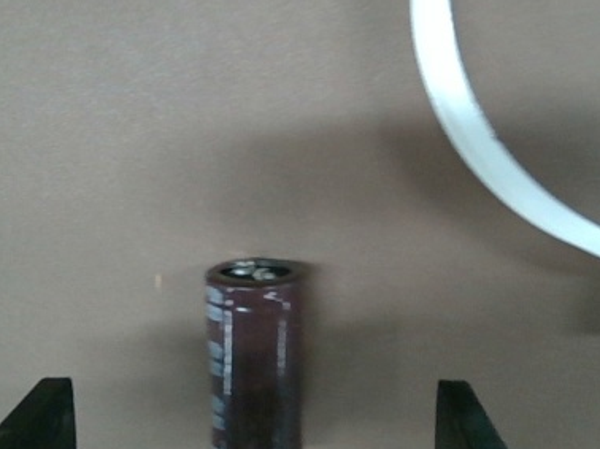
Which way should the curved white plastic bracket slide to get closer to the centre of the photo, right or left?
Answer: left
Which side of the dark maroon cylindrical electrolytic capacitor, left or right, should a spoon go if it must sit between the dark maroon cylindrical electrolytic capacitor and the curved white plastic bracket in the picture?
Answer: right
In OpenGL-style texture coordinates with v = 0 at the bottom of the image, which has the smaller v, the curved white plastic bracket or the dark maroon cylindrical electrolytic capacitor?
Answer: the dark maroon cylindrical electrolytic capacitor
